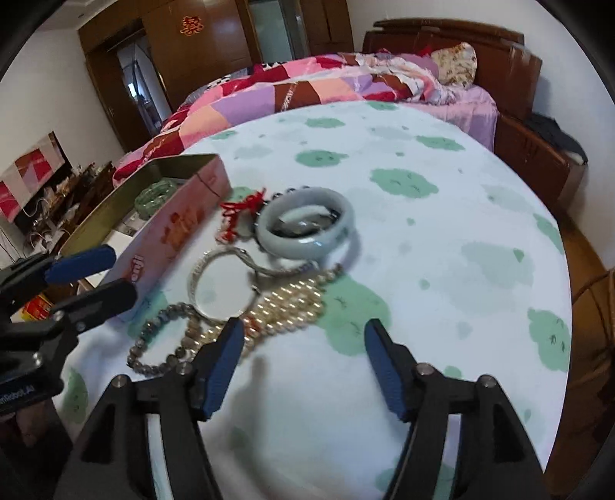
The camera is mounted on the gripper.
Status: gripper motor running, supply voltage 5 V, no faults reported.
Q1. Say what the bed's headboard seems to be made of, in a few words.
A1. Dark brown wood

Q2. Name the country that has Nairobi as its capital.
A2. Nairobi is the capital of Kenya.

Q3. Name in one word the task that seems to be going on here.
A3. Tidying

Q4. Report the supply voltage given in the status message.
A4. 5 V

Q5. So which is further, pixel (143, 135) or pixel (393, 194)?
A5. Pixel (143, 135) is more distant.

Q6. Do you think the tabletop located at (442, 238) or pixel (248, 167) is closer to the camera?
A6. The nearer one is the tabletop located at (442, 238).

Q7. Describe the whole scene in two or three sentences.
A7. A black gripper with blue pads reaches over a white table with a green blotchy pattern, where bracelets, beads and a red ornament lie beside an open pink-sided box. Behind the table is a bed with colourful bedding and a dark headboard. Brown wooden doors and a screen are visible toward the back and left of the room.

